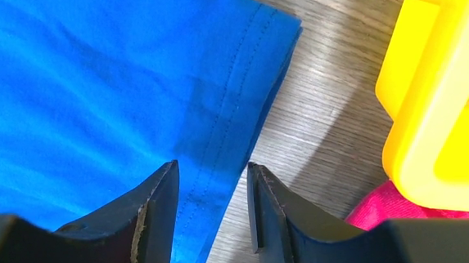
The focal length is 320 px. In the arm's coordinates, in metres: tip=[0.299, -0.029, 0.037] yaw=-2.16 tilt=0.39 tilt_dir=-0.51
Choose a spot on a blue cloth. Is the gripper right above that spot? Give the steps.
Blue cloth: pixel (110, 64)
Where the gripper would land: (215, 155)
Offset right in the image ≈ -0.047 m
Offset up in the image ≈ 0.045 m
Image right, in the arm's axes = (cos(yaw), sin(yaw)) = (cos(-2.16), sin(-2.16)) = (-0.556, -0.831)
Image up, in the arm's axes = (-sin(yaw), cos(yaw)) = (0.831, -0.556)
Move = offset right * image right + offset up * image up = -0.047 * (-0.556, -0.831) + 0.045 * (0.831, -0.556) = (0.064, 0.014) m
New position = tip + move = (0.299, -0.029) + (0.064, 0.014) = (0.363, -0.015) m
Length of the move = sqrt(0.064^2 + 0.014^2) = 0.066 m
Lined up (within 0.02 m)? 0.066 >= 0.02, so no
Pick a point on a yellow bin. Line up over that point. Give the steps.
Yellow bin: pixel (428, 83)
Where the gripper would land: (215, 155)
Offset right in the image ≈ 0.062 m
Offset up in the image ≈ 0.056 m
Image right, in the arm's axes = (cos(yaw), sin(yaw)) = (cos(-2.16), sin(-2.16)) = (-0.556, -0.831)
Image up, in the arm's axes = (-sin(yaw), cos(yaw)) = (0.831, -0.556)
Move = offset right * image right + offset up * image up = 0.062 * (-0.556, -0.831) + 0.056 * (0.831, -0.556) = (0.012, -0.083) m
New position = tip + move = (0.299, -0.029) + (0.012, -0.083) = (0.311, -0.112) m
Length of the move = sqrt(0.012^2 + (-0.083)^2) = 0.084 m
Lined up already (within 0.02 m)? 0.084 >= 0.02, so no
